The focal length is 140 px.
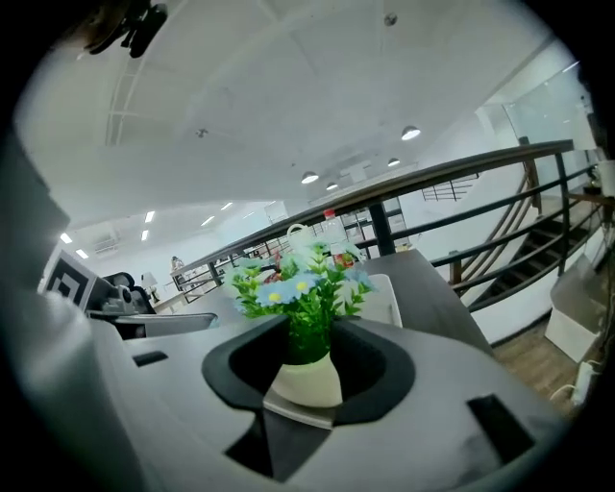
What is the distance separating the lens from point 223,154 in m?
2.748

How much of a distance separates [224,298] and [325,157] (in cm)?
531.9

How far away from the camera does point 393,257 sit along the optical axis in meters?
0.474

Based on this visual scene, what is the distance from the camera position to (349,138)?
399.9 cm

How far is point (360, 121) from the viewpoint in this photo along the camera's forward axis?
10.785 feet

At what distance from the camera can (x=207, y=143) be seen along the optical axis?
232.7 cm

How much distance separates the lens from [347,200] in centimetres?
59.9

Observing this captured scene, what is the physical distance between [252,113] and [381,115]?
346.5cm

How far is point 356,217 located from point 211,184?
570.1cm

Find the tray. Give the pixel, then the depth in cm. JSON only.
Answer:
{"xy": [388, 298], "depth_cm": 26.7}

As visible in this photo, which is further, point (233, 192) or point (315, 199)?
point (315, 199)

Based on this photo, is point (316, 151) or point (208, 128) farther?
point (316, 151)

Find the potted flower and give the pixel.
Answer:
[305, 380]

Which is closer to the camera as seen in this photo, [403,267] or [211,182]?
[403,267]

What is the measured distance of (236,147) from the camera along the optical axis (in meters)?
2.917

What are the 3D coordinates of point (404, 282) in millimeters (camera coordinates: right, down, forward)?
(238, 95, 316)

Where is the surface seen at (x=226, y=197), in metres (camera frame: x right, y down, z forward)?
(-1.994, -1.129, 3.210)

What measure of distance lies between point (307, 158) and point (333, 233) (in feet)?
16.111

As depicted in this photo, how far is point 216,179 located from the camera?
9.310ft
